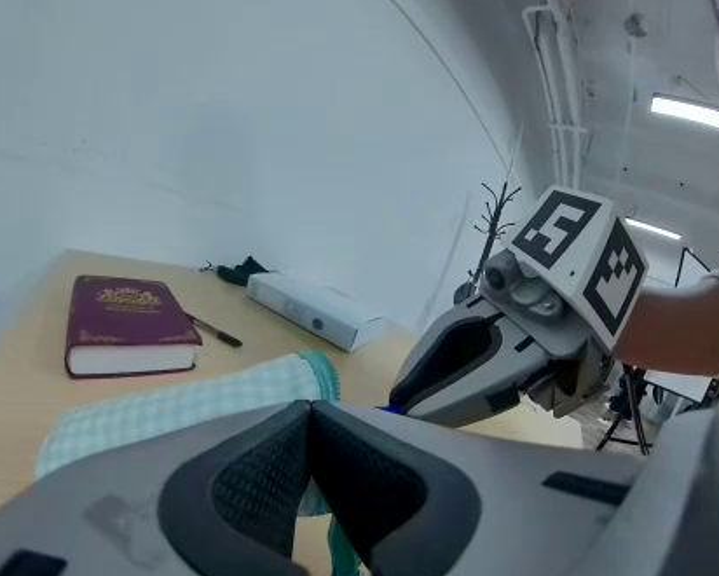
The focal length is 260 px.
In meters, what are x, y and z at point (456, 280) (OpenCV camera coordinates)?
(0.811, -0.061, 2.215)

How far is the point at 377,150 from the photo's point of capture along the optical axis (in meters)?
1.083

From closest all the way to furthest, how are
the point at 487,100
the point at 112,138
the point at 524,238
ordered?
the point at 524,238 → the point at 112,138 → the point at 487,100

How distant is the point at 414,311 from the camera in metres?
1.832

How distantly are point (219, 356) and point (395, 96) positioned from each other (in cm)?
125.0

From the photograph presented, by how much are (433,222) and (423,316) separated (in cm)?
70.3

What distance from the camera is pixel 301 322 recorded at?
580 millimetres

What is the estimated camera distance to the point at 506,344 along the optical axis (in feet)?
0.553

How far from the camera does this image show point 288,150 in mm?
789

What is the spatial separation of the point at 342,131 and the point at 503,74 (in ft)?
6.556

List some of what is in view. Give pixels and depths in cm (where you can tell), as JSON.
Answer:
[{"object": "walls", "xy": [88, 89], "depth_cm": 31.7}, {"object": "long strip light", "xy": [691, 109]}]

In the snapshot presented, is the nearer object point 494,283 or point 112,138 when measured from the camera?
point 494,283

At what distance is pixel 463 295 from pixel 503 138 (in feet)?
4.954

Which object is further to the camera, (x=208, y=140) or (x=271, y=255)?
(x=271, y=255)

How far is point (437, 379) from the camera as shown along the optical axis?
0.208 metres

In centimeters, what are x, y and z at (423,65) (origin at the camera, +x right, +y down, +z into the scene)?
(37.3, -110.6, 109.8)

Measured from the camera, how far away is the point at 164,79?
444 mm

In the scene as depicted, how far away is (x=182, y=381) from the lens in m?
0.263
